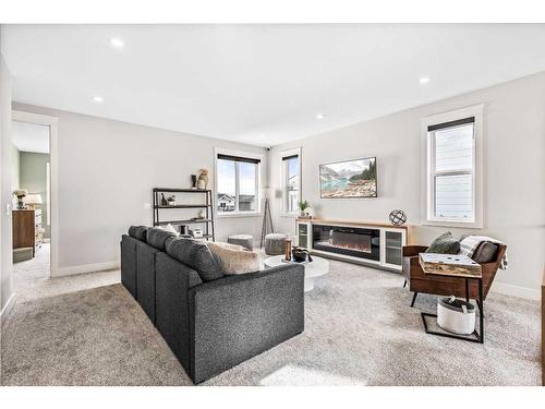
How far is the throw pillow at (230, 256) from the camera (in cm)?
183.0
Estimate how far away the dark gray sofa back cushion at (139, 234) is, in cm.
298.6
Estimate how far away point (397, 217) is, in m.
4.01
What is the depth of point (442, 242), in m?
2.76
